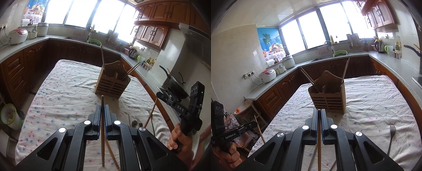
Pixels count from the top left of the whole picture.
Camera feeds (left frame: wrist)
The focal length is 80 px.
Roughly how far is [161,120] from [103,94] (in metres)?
0.454

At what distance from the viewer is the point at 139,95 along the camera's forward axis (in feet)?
1.878

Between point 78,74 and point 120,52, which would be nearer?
point 78,74

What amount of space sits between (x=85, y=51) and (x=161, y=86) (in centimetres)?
135.5

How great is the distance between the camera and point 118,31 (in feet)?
5.962

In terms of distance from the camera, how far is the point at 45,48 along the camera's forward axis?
112.2 cm

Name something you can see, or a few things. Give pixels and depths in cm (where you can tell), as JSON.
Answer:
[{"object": "wooden utensil holder", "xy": [111, 84], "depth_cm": 39.8}, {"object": "spoon", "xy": [134, 123], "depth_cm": 32.6}, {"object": "wooden chopstick", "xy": [103, 131]}]

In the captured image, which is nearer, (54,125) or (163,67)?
(54,125)

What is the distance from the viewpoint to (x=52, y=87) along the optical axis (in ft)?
1.138

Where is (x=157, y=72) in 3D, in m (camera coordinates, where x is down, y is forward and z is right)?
(-0.200, 0.959, 0.811)

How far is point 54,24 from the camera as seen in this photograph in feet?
4.528

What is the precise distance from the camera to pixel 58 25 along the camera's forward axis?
1.416 metres

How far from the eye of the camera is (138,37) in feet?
4.536

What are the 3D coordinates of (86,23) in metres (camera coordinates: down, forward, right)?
(-1.608, 1.597, -0.371)

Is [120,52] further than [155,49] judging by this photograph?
Yes

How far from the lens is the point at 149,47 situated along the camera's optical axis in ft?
4.674

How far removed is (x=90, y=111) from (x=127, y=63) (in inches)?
43.82

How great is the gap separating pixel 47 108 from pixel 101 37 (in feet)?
6.303
